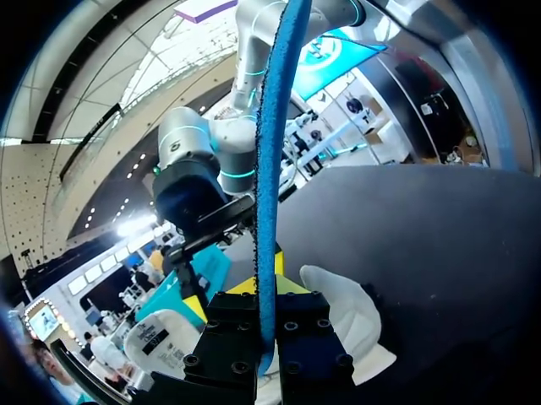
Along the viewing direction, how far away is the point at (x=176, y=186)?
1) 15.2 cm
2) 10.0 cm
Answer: 1)
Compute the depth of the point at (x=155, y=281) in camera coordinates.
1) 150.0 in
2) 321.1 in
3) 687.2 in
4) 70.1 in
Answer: 1)
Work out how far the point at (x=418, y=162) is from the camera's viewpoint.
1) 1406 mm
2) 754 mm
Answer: 1)
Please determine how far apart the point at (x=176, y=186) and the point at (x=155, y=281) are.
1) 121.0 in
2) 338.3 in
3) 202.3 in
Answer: 3)
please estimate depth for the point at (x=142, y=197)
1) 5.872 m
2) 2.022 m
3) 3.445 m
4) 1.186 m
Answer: 1)
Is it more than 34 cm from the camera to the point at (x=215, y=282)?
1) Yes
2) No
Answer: 1)
